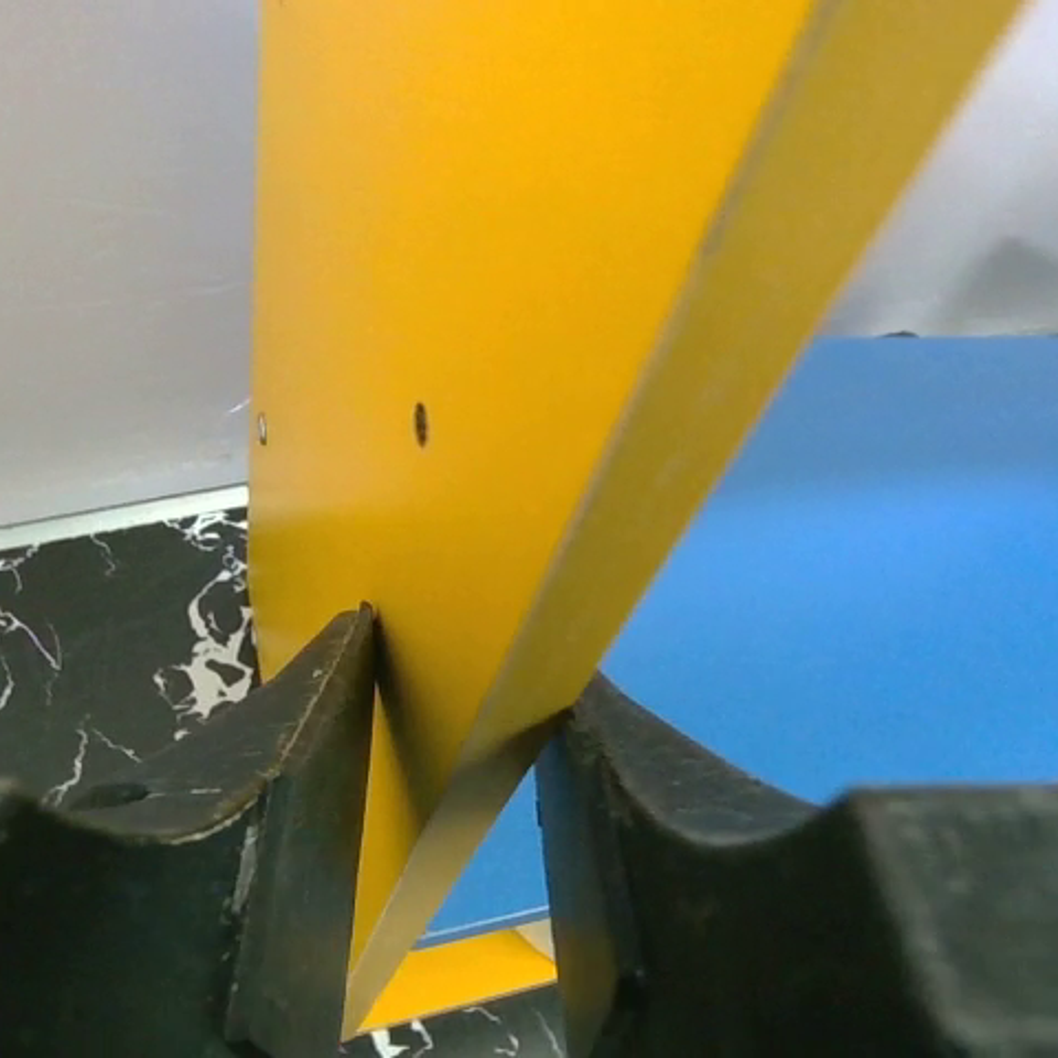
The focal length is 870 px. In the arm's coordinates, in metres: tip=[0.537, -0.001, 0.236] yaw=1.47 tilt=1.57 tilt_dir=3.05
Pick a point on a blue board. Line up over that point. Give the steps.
Blue board: at (926, 583)
Going straight down, the gripper lands at: (384, 818)
Offset right in the image ≈ 0.179 m
Offset up in the image ≈ 0.098 m
Image right, in the arm's axes = (cos(yaw), sin(yaw)) = (cos(1.47), sin(1.47)) = (0.101, 0.995)
Image up, in the arm's axes = (-sin(yaw), cos(yaw)) = (-0.995, 0.101)
Move = offset right · image right + offset up · image up = 0.179 · (0.101, 0.995) + 0.098 · (-0.995, 0.101) = (-0.079, 0.188) m
Target = tip + move = (0.537, -0.001) + (-0.079, 0.188) = (0.458, 0.187) m
Distance to move = √((-0.079)² + 0.188²) = 0.204 m
Lined up before the move (within 0.02 m)? 0.204 ≥ 0.02, so no
